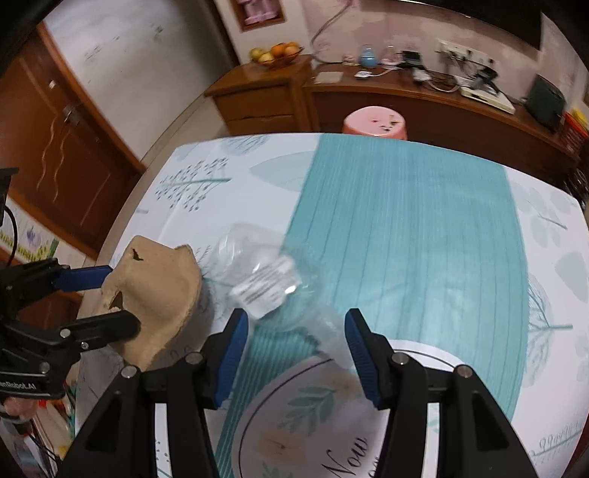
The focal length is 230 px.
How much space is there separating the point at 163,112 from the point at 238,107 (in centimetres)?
130.1

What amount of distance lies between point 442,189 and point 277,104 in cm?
103.7

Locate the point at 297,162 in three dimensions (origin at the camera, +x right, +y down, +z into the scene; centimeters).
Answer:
(0.3, -8.1, 23.6)

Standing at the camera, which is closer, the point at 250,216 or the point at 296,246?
the point at 296,246

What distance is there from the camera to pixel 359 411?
0.379ft

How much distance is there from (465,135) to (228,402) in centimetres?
136.1

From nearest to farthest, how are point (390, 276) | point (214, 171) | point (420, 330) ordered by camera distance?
1. point (420, 330)
2. point (390, 276)
3. point (214, 171)

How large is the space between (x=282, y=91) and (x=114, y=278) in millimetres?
1076

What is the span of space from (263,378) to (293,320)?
1.92 inches

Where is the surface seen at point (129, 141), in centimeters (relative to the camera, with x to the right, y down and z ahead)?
(-141.8, -86.9, 149.1)

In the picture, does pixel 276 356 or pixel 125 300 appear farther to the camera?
pixel 276 356

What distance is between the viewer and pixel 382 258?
0.543 feet

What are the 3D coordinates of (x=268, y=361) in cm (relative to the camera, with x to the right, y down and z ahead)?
(-1.9, 8.7, 14.6)

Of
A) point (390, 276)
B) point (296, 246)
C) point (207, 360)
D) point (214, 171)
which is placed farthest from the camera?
point (214, 171)

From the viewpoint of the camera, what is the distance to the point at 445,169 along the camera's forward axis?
19.3 cm

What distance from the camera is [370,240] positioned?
0.574ft

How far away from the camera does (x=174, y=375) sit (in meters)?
0.062

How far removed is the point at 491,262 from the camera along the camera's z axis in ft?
0.458

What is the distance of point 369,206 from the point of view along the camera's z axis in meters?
0.190

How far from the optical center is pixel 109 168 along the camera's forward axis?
4.679 feet

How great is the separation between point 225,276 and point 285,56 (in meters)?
1.145

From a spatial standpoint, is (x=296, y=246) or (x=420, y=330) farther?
(x=296, y=246)

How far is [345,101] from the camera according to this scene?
98.4cm
